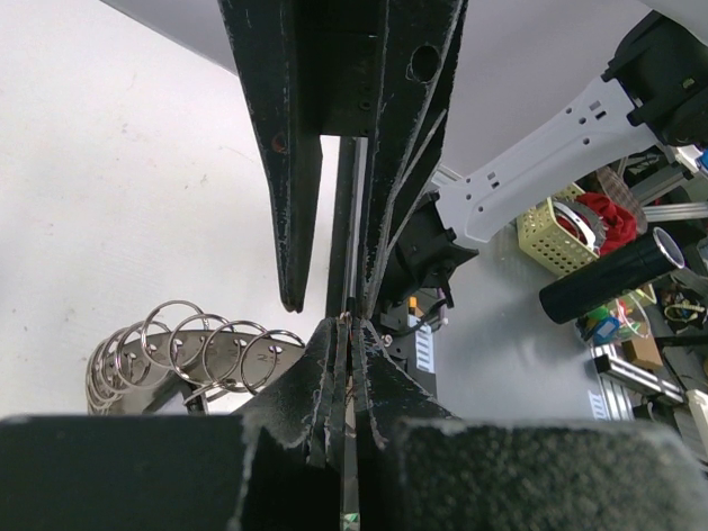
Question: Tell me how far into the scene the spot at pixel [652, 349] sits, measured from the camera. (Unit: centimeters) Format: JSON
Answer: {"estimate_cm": 288.4}

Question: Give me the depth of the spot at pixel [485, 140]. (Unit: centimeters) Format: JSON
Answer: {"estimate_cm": 82.0}

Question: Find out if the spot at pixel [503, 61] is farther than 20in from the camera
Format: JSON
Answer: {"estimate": true}

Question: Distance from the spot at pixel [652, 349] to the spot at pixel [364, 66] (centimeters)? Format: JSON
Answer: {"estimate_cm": 329.8}

